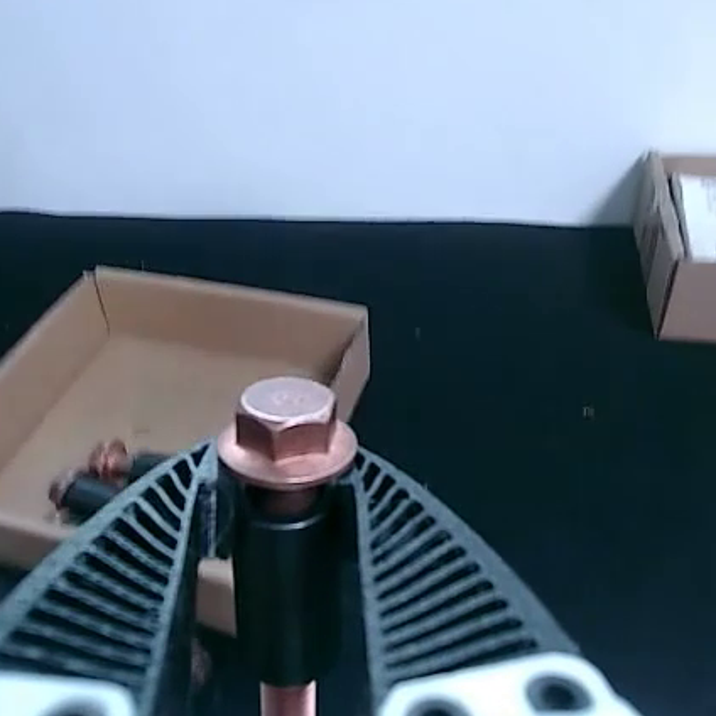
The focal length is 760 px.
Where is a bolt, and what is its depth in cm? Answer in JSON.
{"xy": [289, 428], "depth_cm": 11.9}
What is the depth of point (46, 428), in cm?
38.5
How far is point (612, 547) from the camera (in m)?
0.314
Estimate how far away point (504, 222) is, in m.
0.516
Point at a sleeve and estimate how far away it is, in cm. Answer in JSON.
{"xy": [284, 586], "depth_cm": 12.5}
